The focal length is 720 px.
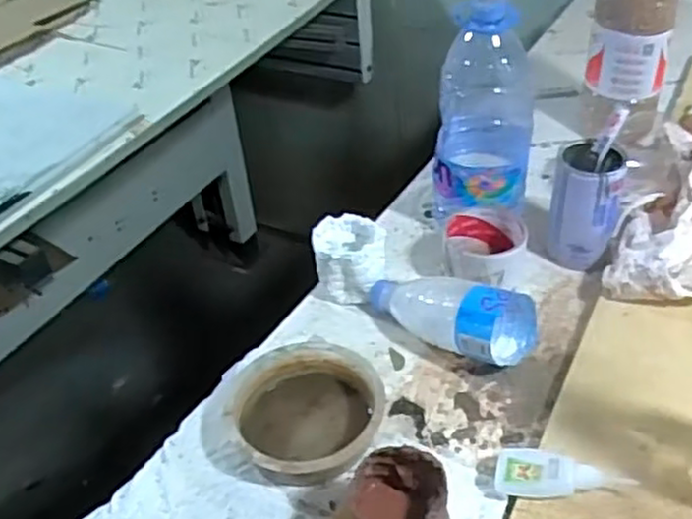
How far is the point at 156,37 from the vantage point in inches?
48.91

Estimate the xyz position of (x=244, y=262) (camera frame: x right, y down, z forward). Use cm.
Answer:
(-29.7, 1.0, 210.8)

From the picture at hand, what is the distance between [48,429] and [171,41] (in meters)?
1.153

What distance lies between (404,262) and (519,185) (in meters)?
0.147

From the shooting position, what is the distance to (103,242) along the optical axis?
5.165ft

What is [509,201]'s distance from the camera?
2.468 feet

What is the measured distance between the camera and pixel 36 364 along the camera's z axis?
193.6cm

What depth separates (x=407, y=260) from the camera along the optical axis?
2.532ft

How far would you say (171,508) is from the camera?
55.8 cm

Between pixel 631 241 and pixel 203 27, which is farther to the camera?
pixel 203 27

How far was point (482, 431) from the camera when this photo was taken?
598 millimetres

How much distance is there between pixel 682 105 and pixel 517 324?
500 mm

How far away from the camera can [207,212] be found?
2023 millimetres

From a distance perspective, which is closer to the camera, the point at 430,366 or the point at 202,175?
the point at 430,366

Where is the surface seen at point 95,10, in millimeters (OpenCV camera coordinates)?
(-472, -471, 1363)

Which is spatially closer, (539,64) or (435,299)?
(435,299)

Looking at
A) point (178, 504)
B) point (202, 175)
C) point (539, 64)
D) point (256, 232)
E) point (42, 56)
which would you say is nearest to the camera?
point (178, 504)

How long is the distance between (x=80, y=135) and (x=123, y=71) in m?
0.190

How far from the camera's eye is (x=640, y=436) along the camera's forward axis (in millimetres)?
559

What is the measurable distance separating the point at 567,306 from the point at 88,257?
3.749 feet

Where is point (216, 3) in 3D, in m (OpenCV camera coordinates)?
(-0.241, -0.478, 1.345)

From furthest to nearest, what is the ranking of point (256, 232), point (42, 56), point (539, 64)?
point (256, 232)
point (42, 56)
point (539, 64)

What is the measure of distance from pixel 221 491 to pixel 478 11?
473 mm
